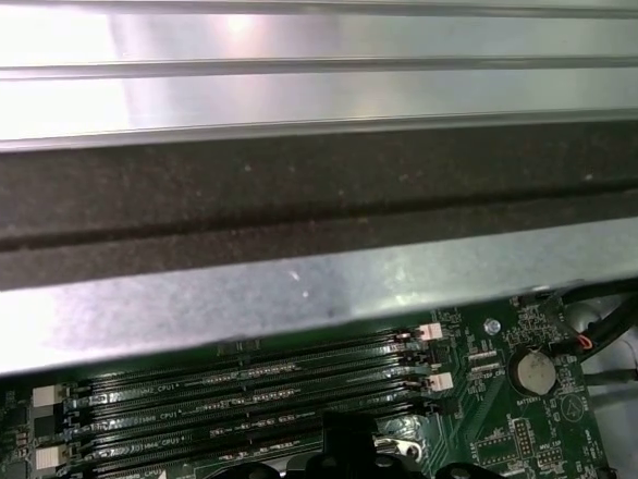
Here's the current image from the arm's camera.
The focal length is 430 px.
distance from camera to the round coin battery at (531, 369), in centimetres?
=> Depth: 19.8 centimetres.
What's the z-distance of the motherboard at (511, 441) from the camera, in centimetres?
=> Somewhere near 19.3 centimetres.
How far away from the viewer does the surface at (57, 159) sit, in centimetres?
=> It's 3.7 centimetres away.
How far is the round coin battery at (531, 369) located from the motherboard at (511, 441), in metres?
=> Looks like 0.034 metres.
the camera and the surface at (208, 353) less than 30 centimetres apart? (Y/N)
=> Y.
